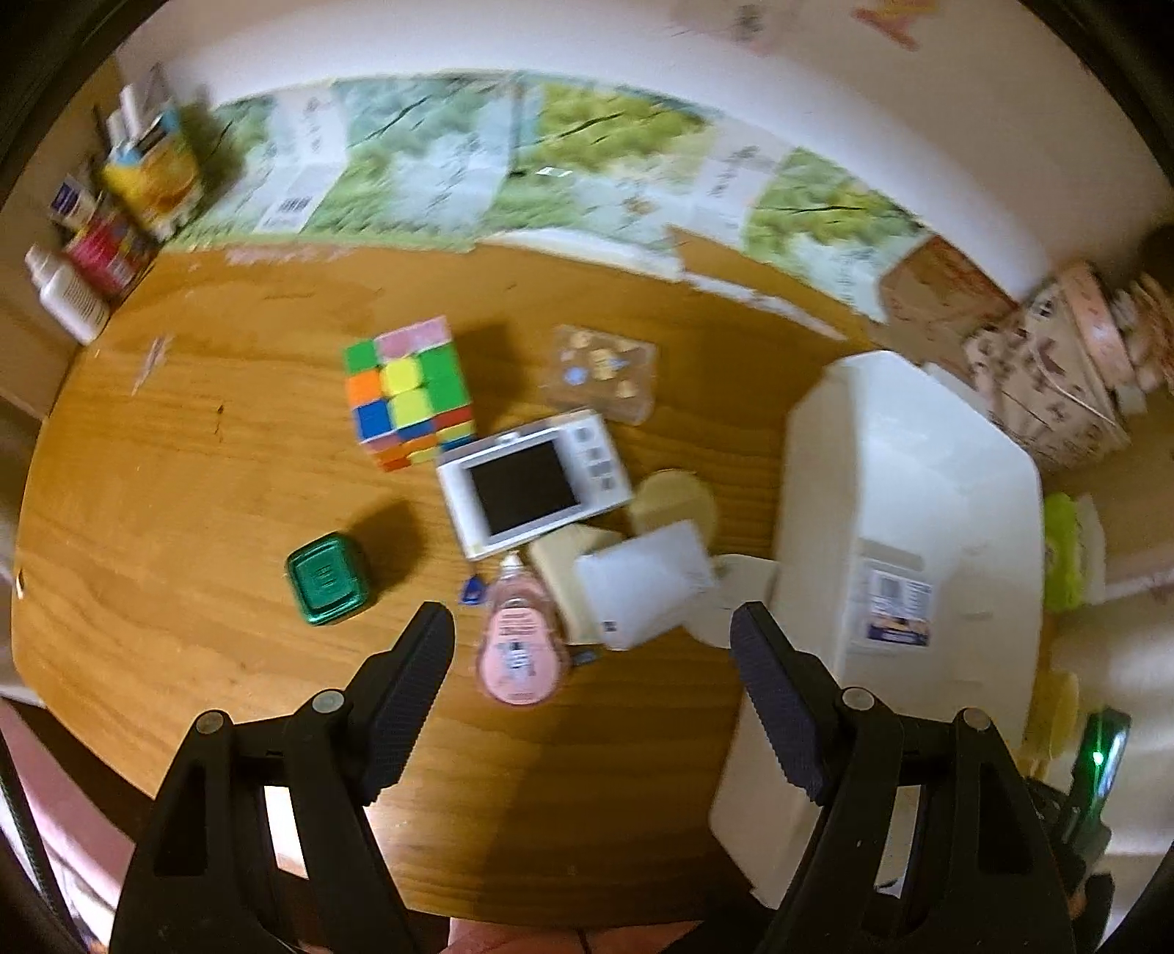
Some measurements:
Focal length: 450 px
<question>Judging by the photo, is the small green tin at pixel [327, 580] more to the left or more to the right than the pink bottle?</question>
<answer>Left.</answer>
<question>what move in the camera's directions, left/right, up/down and forward/back, gets the multicoloured puzzle cube at pixel [408, 390] to where the small green tin at pixel [327, 580] is?</question>
<answer>0.036 m to the left, 0.087 m down and 0.015 m back.</answer>
<question>Is the pink bottle too wide for fingers limited to a 0.05 m opening?</question>
<answer>No.</answer>
